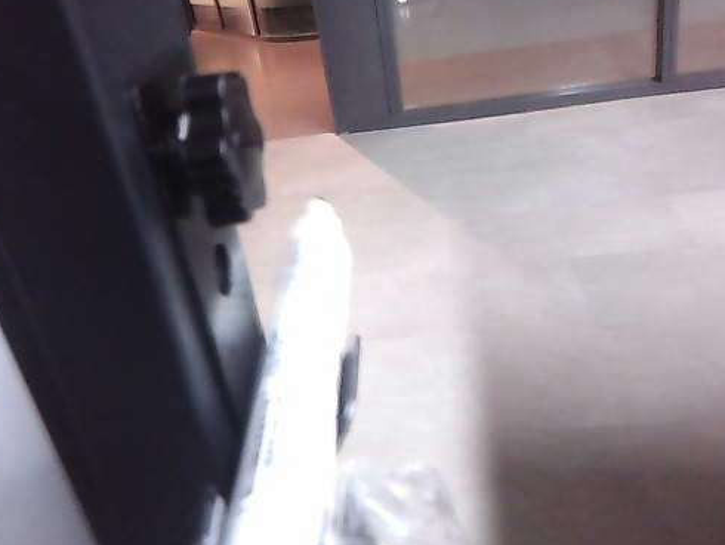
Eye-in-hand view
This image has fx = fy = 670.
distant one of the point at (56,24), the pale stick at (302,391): The pale stick at (302,391)
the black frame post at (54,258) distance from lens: 92 millimeters
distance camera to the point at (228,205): 96 millimeters
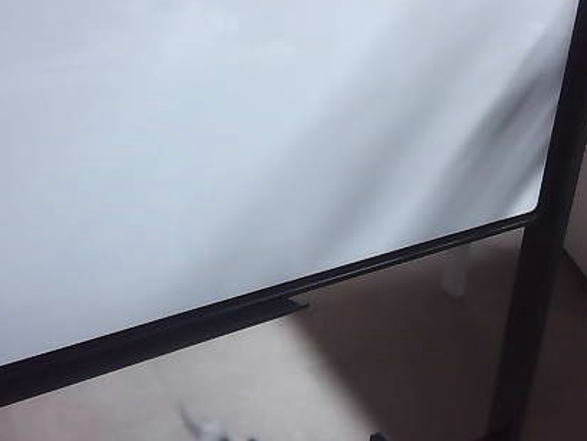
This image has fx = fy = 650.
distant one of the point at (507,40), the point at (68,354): The point at (507,40)
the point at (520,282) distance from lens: 784 millimeters
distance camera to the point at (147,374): 1522 millimeters
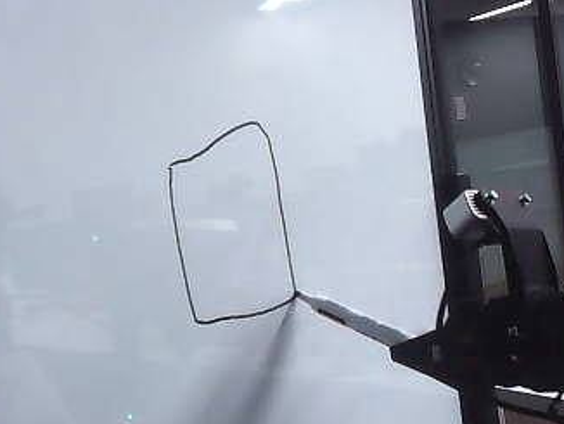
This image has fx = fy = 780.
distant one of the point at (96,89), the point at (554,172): The point at (554,172)
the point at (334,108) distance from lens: 652 millimeters
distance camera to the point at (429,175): 729 millimeters
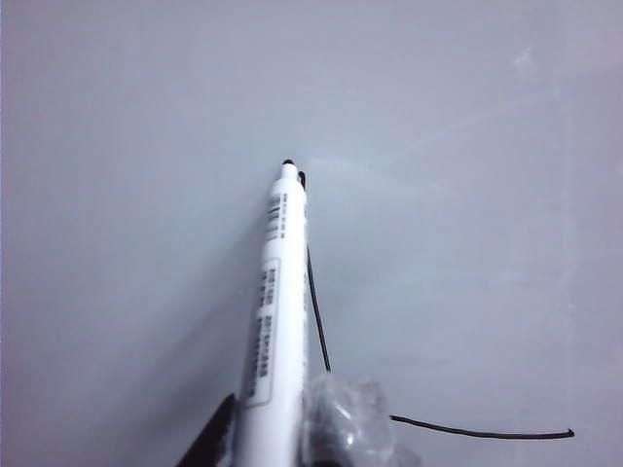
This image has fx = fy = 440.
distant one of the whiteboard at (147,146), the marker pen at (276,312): The whiteboard
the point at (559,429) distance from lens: 180 millimeters
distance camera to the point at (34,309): 212 millimeters
